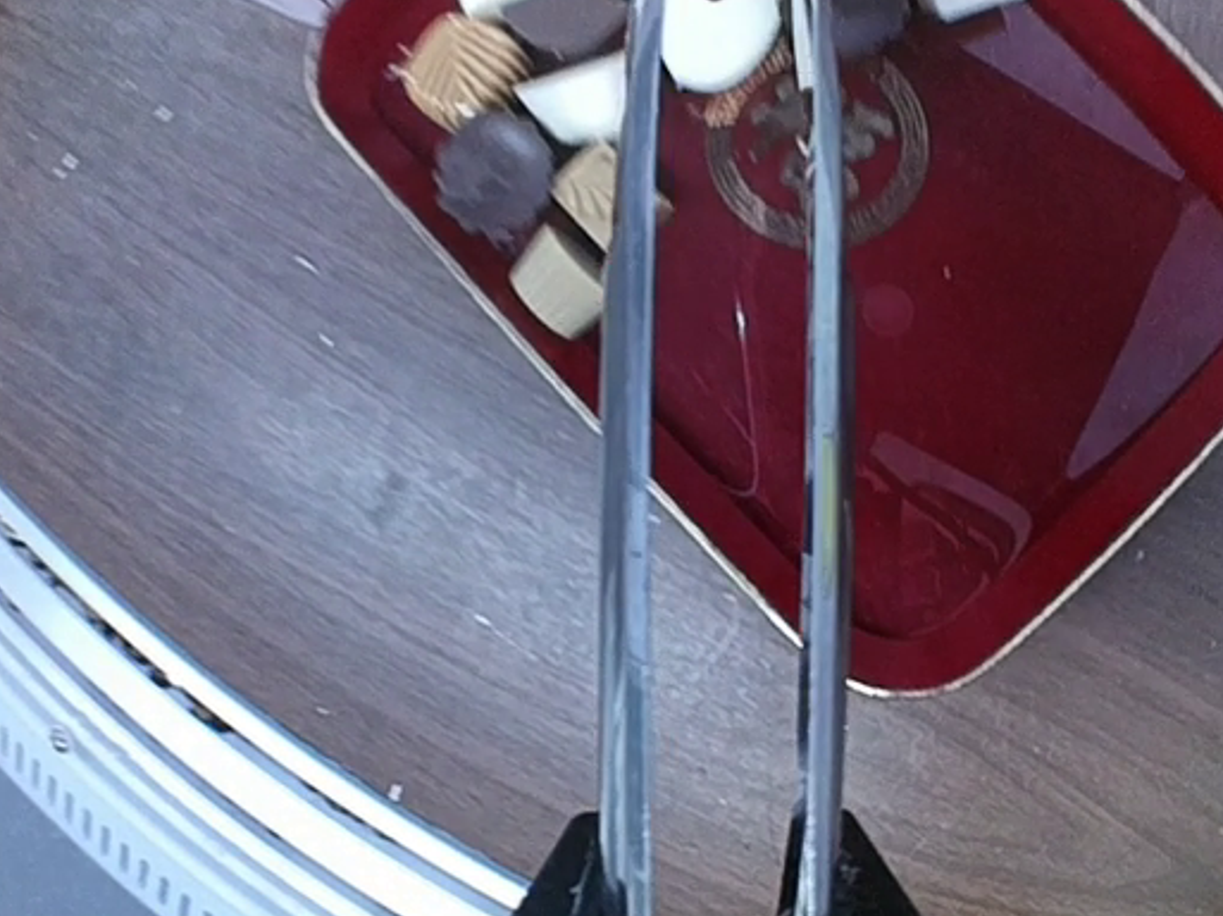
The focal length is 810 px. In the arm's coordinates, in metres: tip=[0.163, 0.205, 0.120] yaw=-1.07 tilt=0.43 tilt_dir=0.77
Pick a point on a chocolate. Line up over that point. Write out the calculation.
Chocolate: at (494, 168)
Where the gripper would land: (765, 627)
Gap right in the image ≈ -0.060 m
Gap up in the image ≈ 0.114 m
Image right, in the arm's axes = (cos(yaw), sin(yaw)) = (cos(-1.07), sin(-1.07)) = (0.480, -0.877)
Image up, in the arm's axes = (-sin(yaw), cos(yaw)) = (0.877, 0.480)
Move = gap right × image right + gap up × image up = -0.060 × (0.480, -0.877) + 0.114 × (0.877, 0.480) = (0.071, 0.107) m
Goal = tip + move = (0.163, 0.205) + (0.071, 0.107) = (0.234, 0.312) m
Distance to move = √(0.071² + 0.107²) = 0.128 m
Lined up before the move (within 0.02 m)? 0.128 ≥ 0.02, so no
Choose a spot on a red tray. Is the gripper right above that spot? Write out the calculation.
Red tray: at (1083, 261)
Where the gripper would land: (765, 627)
Gap right in the image ≈ 0.083 m
Gap up in the image ≈ 0.090 m
Image right, in the arm's axes = (cos(yaw), sin(yaw)) = (cos(-1.07), sin(-1.07)) = (0.480, -0.877)
Image up, in the arm's axes = (-sin(yaw), cos(yaw)) = (0.877, 0.480)
Move = gap right × image right + gap up × image up = 0.083 × (0.480, -0.877) + 0.090 × (0.877, 0.480) = (0.119, -0.030) m
Goal = tip + move = (0.163, 0.205) + (0.119, -0.030) = (0.282, 0.175) m
Distance to move = √(0.119² + (-0.030)²) = 0.123 m
Lined up (within 0.02 m)? 0.123 ≥ 0.02, so no
